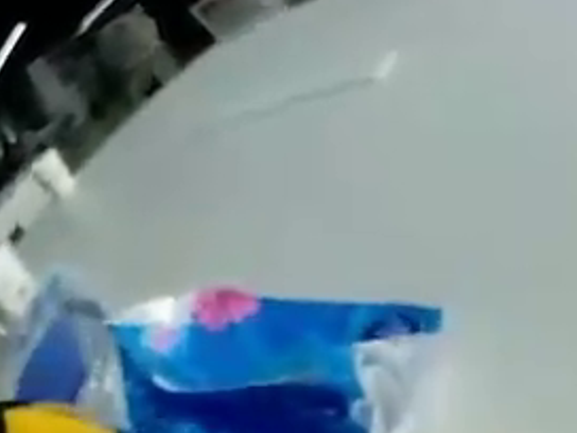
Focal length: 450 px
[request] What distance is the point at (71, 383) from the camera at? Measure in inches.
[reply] 9.9 in
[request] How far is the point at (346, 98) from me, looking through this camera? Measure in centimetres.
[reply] 36.7 cm
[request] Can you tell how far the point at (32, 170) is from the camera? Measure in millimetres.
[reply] 774 mm
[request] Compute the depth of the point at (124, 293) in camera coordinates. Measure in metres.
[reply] 0.321 m
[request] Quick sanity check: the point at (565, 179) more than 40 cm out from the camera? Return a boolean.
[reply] False
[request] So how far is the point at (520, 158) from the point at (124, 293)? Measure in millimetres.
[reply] 281 mm
